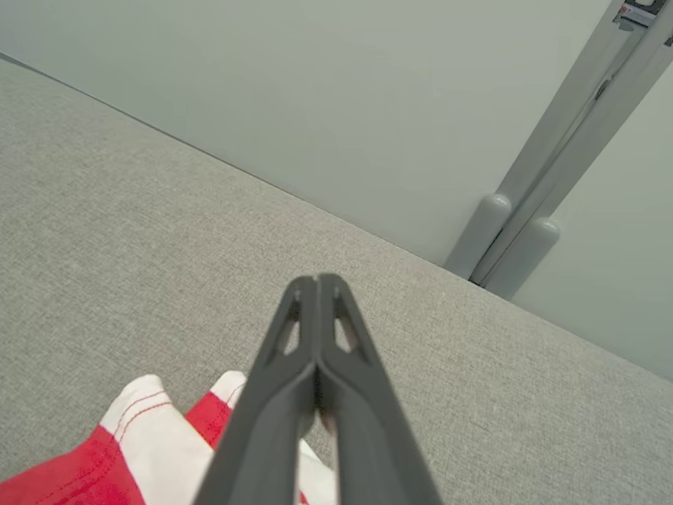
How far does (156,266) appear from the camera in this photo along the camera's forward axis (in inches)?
11.58

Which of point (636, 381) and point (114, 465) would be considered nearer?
point (114, 465)

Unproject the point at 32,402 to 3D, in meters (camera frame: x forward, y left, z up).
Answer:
(0.223, 0.145, -0.072)

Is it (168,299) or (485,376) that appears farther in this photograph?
(485,376)

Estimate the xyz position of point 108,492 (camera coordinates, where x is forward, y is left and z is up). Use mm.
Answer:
(189, 91, -96)

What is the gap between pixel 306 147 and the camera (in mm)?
739

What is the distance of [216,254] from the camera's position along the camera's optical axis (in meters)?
0.32

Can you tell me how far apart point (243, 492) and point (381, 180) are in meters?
0.68

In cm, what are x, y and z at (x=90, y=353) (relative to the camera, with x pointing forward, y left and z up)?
(24.6, 12.7, -5.3)

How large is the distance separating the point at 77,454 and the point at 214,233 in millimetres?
165

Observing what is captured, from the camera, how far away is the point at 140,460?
199 millimetres

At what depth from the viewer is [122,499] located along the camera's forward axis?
7.47 inches

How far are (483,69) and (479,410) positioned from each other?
1.373 ft

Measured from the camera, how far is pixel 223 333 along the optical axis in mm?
274

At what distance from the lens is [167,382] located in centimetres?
24.7

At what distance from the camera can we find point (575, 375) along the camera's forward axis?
0.33 m

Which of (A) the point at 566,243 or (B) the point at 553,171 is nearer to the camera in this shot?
(B) the point at 553,171

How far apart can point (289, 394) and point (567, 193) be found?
0.62m

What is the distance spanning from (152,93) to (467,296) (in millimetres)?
661

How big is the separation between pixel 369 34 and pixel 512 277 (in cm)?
38.5

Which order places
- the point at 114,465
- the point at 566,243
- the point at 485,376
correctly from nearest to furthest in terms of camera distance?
the point at 114,465
the point at 485,376
the point at 566,243

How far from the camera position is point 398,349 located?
299 millimetres

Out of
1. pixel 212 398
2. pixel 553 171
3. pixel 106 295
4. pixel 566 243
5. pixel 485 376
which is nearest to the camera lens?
pixel 212 398
